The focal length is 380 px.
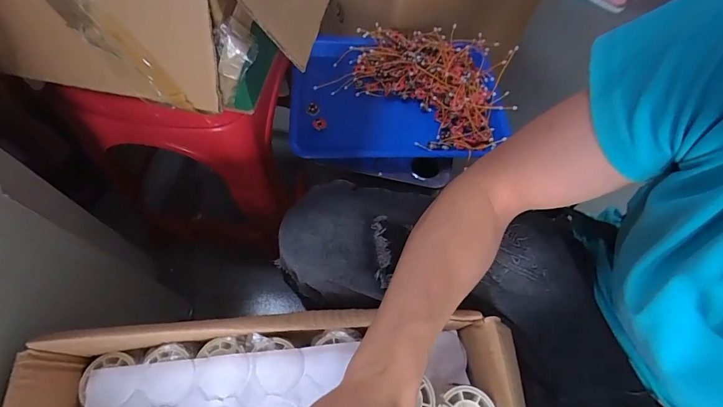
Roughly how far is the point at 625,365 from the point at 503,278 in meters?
0.16

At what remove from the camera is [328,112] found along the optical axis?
1.962 feet

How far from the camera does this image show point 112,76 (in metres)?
0.36

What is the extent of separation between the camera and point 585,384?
1.293 ft

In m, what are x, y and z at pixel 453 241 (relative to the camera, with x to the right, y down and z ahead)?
(0.077, 0.032, 0.315)

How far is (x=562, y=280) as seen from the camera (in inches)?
16.26

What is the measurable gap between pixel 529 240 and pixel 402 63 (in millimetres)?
365

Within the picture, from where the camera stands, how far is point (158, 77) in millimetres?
349

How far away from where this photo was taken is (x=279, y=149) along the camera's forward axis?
0.98 meters

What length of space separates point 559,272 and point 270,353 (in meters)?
0.33

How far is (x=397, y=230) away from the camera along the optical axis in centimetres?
37.1

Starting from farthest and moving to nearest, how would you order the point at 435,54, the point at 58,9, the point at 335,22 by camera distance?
the point at 335,22 → the point at 435,54 → the point at 58,9

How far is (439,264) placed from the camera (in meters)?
0.30

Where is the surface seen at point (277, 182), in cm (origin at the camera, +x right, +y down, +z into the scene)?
(-13.9, -3.4, 62.2)

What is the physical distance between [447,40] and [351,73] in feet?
0.58

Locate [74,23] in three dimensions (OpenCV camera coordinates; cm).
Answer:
(-25.0, -15.7, 32.8)

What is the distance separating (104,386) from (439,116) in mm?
554

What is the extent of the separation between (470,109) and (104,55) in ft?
1.60

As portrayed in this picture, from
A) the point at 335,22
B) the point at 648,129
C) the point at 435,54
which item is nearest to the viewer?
the point at 648,129

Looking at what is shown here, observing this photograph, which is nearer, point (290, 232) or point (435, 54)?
point (290, 232)

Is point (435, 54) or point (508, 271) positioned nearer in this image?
point (508, 271)

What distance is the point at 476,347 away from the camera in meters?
0.38

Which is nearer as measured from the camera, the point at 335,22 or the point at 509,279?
the point at 509,279
